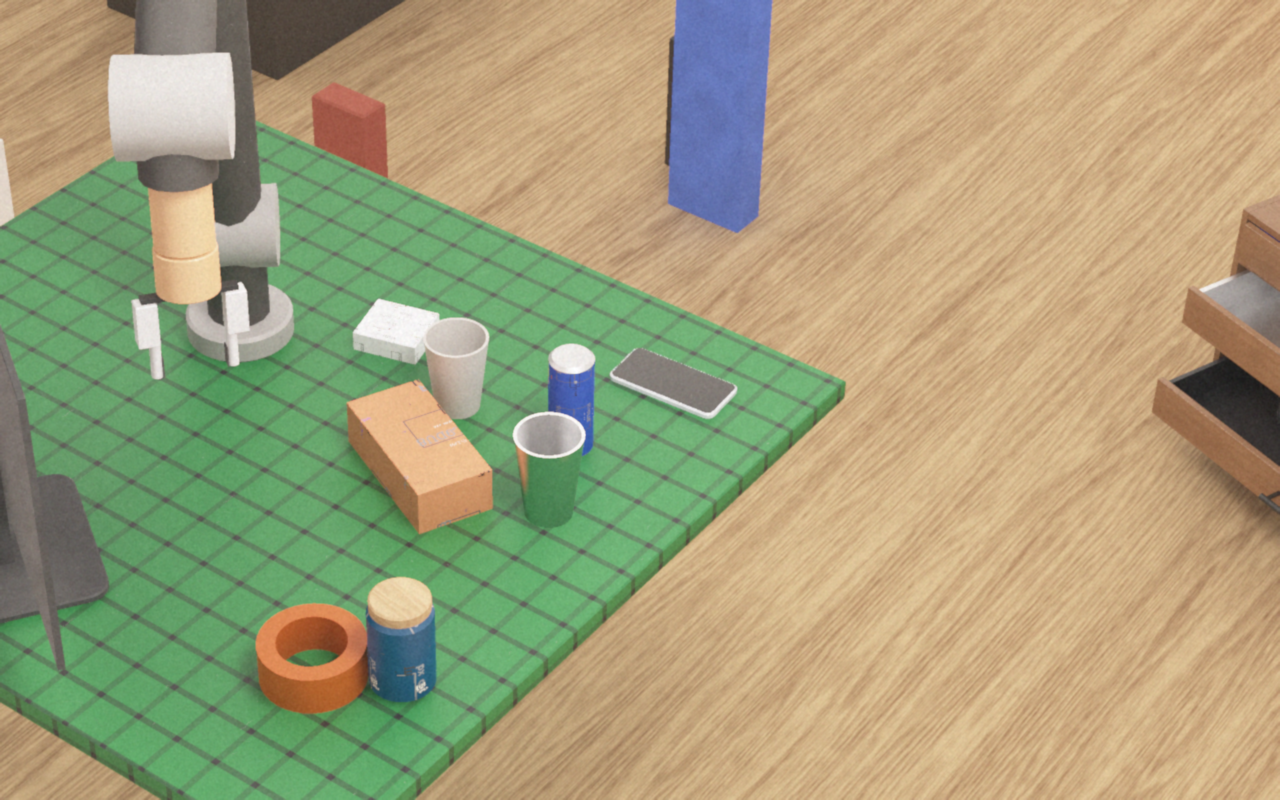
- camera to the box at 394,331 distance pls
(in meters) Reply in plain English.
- It's roughly 3.26 m from the lens.
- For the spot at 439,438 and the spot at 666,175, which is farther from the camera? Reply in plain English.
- The spot at 666,175.
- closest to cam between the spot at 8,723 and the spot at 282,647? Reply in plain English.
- The spot at 282,647 is nearer.
